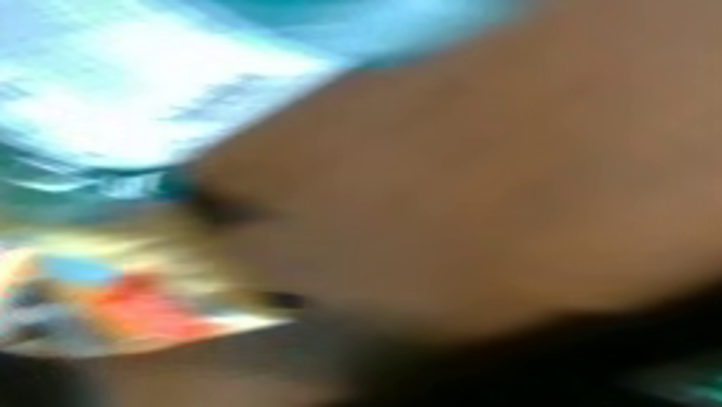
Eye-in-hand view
depth from camera for pixel (299, 29)
I need it in cm.
Answer:
It's roughly 12.3 cm from the lens.
For this photo, is pixel (622, 54) or pixel (155, 214) closer to the camera?
Answer:
Should be pixel (622, 54).
Estimate the real-world distance between pixel (622, 54) and pixel (299, 29). I need it in cm.
Answer:
Around 7.8 cm.
Need the closer of pixel (422, 377) and pixel (116, 310) to the camera.
Answer:
Going with pixel (116, 310).
How far does pixel (422, 377) sit from pixel (116, 310), in cm?
Answer:
Somewhere around 15.9 cm.
Distance, pixel (518, 256) to pixel (172, 217), in cm?
Answer:
Just about 9.8 cm.
Which is closer: pixel (518, 256), pixel (172, 217)?
Answer:
Pixel (172, 217) is the nearer one.
